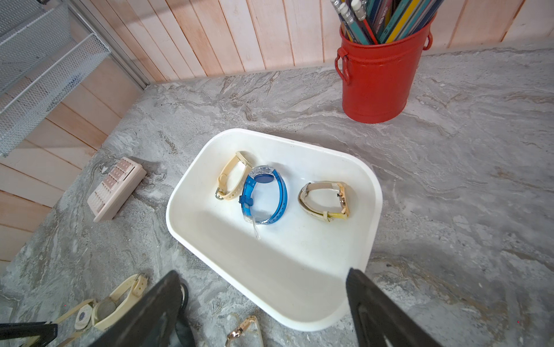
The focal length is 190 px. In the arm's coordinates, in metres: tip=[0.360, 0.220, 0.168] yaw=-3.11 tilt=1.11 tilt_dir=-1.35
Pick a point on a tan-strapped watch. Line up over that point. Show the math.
Tan-strapped watch: pixel (326, 216)
Where the gripper would land: (312, 300)
Error right in the picture ≈ 0.029 m
Error up in the picture ≈ 0.081 m
Picture right, in the arm's axes = (cos(yaw), sin(yaw)) = (cos(-3.11), sin(-3.11)) = (-1.000, -0.032)
Picture up, in the arm's axes = (-sin(yaw), cos(yaw)) = (0.032, -1.000)
Move = error right * picture right + error up * picture up = 0.029 * (-1.000, -0.032) + 0.081 * (0.032, -1.000) = (-0.026, -0.082) m
Target = tip + move = (0.360, 0.220) + (-0.026, -0.082) = (0.334, 0.138) m
Distance to move = sqrt((-0.026)^2 + (-0.082)^2) = 0.086 m
Lined up to begin with (within 0.02 m)? 0.086 >= 0.02, so no
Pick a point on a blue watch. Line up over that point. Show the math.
Blue watch: pixel (262, 174)
Where the gripper would land: (312, 300)
Error right in the picture ≈ -0.049 m
Error up in the picture ≈ 0.145 m
Picture right, in the arm's axes = (cos(yaw), sin(yaw)) = (cos(-3.11), sin(-3.11)) = (-1.000, -0.032)
Picture up, in the arm's axes = (-sin(yaw), cos(yaw)) = (0.032, -1.000)
Move = error right * picture right + error up * picture up = -0.049 * (-1.000, -0.032) + 0.145 * (0.032, -1.000) = (0.054, -0.143) m
Target = tip + move = (0.360, 0.220) + (0.054, -0.143) = (0.414, 0.077) m
Distance to move = sqrt(0.054^2 + (-0.143)^2) = 0.153 m
Lined up to begin with (within 0.02 m)? 0.153 >= 0.02, so no
